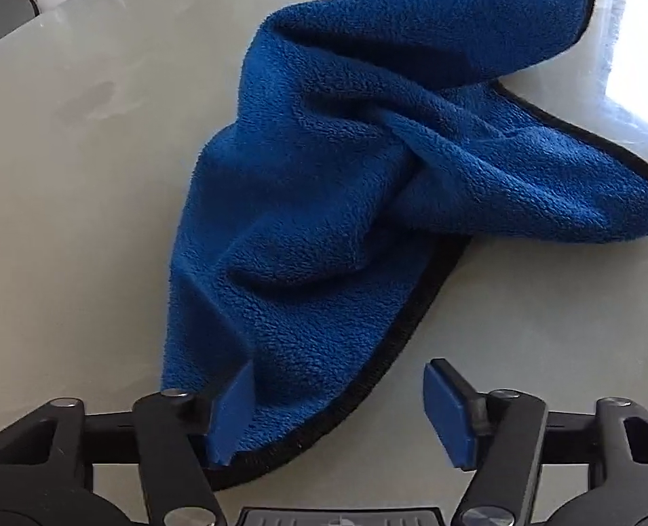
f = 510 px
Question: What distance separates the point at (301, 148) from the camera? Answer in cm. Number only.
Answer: 18.3

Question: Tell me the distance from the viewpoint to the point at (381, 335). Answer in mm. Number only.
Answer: 168

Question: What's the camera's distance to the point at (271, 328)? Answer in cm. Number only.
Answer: 16.5

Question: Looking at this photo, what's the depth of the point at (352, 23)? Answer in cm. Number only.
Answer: 19.7

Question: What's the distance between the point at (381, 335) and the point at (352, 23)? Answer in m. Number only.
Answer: 0.127

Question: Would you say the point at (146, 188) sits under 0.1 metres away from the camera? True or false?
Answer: false

